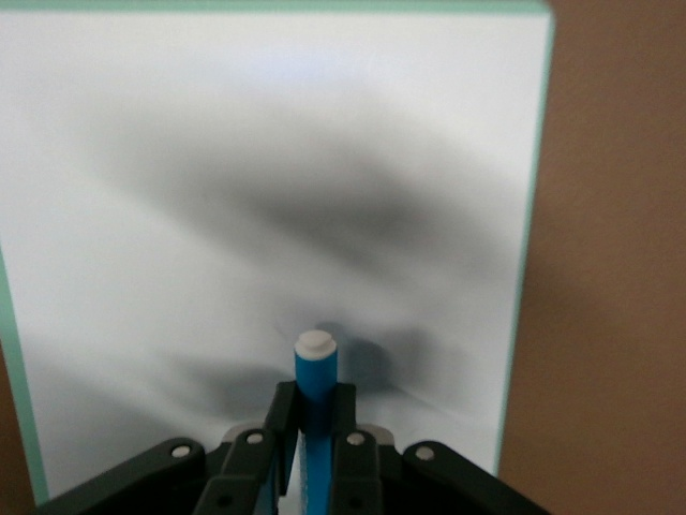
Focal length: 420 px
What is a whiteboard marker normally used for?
It is used for writing or drawing on a whiteboard that can be wiped clean.
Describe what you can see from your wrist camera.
A black gripper at the bottom of the view holds a blue, pen-like object with a white end. Behind it is a blank white board or sheet with a green border, with soft shadows across it. A plain brown surface shows around the edges.
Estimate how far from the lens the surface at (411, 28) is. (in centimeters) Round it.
14
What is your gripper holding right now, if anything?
A blue marker with a white end
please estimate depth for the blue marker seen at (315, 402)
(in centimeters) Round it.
15
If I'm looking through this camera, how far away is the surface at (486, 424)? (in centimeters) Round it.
18
